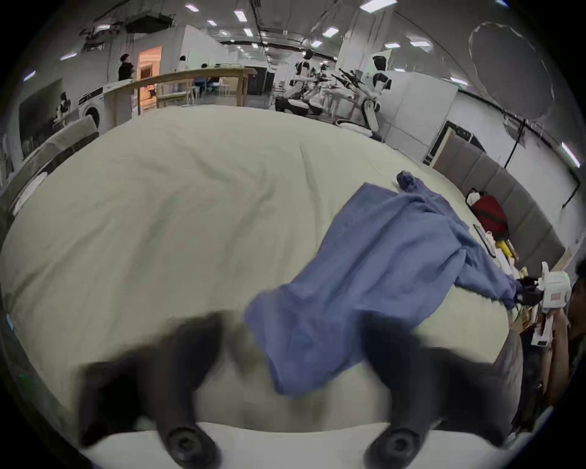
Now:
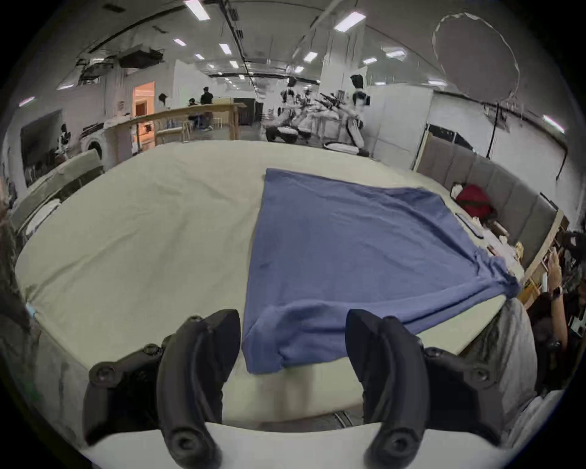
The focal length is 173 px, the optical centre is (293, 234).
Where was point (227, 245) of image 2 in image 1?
[227, 271]
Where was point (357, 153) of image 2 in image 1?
[370, 136]
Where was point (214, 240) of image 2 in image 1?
[206, 258]
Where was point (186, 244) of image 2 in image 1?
[165, 263]
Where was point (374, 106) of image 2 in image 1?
[393, 91]
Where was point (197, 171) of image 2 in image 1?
[192, 140]
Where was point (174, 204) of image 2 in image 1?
[155, 188]
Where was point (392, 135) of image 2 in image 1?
[408, 124]
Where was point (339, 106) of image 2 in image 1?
[357, 85]
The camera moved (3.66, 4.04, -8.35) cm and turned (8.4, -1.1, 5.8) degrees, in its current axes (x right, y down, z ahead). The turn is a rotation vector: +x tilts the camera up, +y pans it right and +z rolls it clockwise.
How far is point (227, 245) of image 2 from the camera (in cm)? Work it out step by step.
Same point in image 1: (227, 271)
Lens distortion: small
Corrected for the turn = (227, 271) rotated by (-8.4, 1.1, -5.8) degrees = (233, 305)
Shift in y = 305 - 245 = 60 px
Pixels from centre = 305 - 234 = 71 px
Depth = (focal length · move down - pixels from centre · move ahead) / shift = (173 · 4.04 - 71 · (-8.35)) / 60 = (698.92 - (-592.85)) / 60 = 1291.77 / 60 = 21.5 cm
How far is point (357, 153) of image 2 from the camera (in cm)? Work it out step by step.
Same point in image 1: (370, 136)
Lens distortion: too large to triangulate
Estimated depth ≈ 229.2 cm
